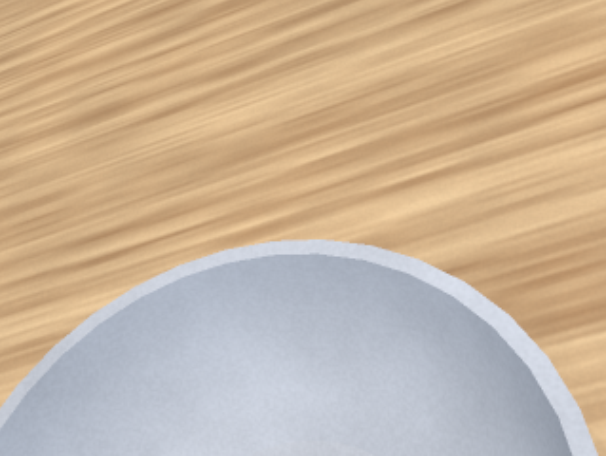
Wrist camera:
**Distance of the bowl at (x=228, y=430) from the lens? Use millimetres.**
Approx. 153 mm.

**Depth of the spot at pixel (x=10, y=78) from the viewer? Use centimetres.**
Approx. 26.6 cm.

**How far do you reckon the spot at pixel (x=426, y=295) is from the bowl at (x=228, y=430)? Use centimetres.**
Approx. 4.9 cm.

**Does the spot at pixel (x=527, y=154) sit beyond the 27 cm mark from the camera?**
No.

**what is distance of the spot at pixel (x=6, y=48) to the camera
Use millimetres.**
Approx. 278 mm.

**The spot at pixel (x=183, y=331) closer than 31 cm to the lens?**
Yes.

